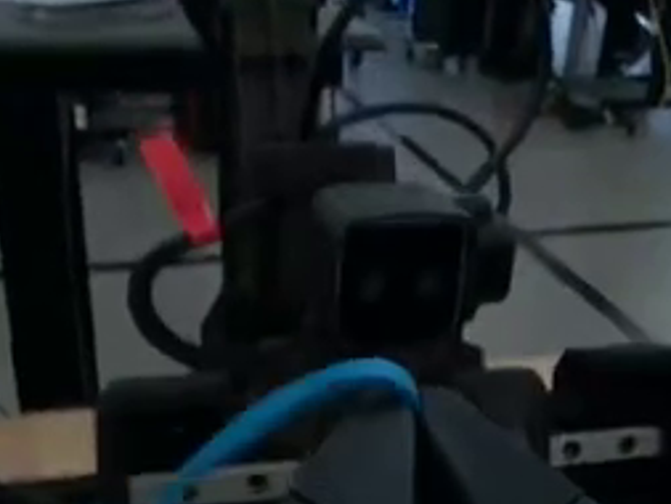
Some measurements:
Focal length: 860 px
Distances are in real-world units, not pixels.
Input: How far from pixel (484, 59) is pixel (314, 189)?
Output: Around 4.68 meters
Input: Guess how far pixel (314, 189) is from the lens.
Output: Around 0.33 meters
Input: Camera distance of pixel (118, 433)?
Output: Around 0.23 meters
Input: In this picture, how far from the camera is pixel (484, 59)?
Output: Around 4.82 meters
